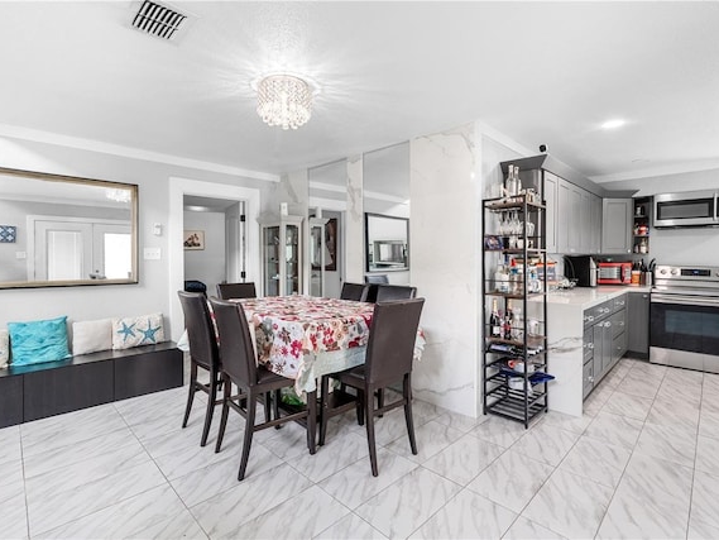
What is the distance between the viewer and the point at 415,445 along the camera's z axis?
7.87 ft

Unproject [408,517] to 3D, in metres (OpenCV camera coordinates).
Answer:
(0.23, 1.16, 1.81)

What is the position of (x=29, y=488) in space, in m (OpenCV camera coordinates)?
(-1.75, 1.16, 1.99)

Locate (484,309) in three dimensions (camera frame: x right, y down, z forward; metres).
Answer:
(0.98, 0.31, 3.06)

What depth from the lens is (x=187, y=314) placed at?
2.63 meters

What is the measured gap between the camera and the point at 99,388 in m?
3.11

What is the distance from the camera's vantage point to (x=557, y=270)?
466 centimetres

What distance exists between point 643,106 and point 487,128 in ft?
3.41

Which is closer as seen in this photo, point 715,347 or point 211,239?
point 715,347

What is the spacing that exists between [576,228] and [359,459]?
11.0 ft

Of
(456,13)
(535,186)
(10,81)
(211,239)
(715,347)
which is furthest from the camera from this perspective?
(211,239)

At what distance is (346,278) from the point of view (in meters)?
4.06

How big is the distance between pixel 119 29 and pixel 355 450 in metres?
2.61

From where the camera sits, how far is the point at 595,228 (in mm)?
4696

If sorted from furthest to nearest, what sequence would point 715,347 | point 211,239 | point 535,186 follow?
point 211,239 > point 715,347 > point 535,186

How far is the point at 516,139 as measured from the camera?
11.3ft

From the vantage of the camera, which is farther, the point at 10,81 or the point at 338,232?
the point at 338,232

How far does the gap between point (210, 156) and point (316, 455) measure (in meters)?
3.11

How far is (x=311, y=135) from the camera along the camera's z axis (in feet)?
11.0

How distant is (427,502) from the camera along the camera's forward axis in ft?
6.33

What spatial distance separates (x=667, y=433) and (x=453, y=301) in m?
1.68

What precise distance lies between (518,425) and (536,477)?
72cm
